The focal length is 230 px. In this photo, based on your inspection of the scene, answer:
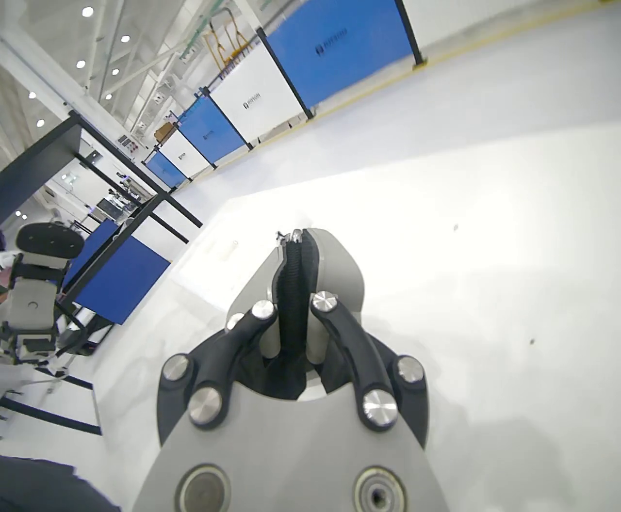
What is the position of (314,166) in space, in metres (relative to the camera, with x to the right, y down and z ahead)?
(0.103, -0.716, 2.086)

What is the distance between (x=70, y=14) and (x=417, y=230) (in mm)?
5289

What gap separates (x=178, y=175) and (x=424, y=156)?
5140 millimetres

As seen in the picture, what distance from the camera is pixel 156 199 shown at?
835mm

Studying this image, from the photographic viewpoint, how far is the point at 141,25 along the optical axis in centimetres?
383.6

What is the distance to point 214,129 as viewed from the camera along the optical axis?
3554mm

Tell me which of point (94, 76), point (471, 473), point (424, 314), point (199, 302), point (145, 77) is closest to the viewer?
point (471, 473)

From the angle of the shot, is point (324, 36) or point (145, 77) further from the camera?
point (145, 77)

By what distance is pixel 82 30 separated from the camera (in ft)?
10.362

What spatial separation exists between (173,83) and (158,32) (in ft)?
2.730

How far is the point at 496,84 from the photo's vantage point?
1388 millimetres

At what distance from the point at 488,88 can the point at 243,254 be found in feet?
6.397

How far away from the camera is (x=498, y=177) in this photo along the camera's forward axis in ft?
0.844

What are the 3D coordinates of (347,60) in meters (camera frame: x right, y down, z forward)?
(0.468, -1.919, 2.336)

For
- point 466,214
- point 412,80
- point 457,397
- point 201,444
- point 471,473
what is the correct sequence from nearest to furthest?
point 201,444
point 471,473
point 457,397
point 466,214
point 412,80

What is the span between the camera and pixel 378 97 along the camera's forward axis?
234.7cm

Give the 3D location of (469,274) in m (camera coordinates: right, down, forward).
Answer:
(0.156, 0.027, 0.210)

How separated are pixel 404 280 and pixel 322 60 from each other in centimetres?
295.3

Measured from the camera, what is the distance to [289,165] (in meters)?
2.434

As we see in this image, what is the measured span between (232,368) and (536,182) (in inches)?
12.90

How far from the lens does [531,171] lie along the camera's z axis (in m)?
0.237

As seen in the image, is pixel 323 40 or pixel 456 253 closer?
pixel 456 253

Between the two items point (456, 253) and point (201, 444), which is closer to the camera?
point (201, 444)
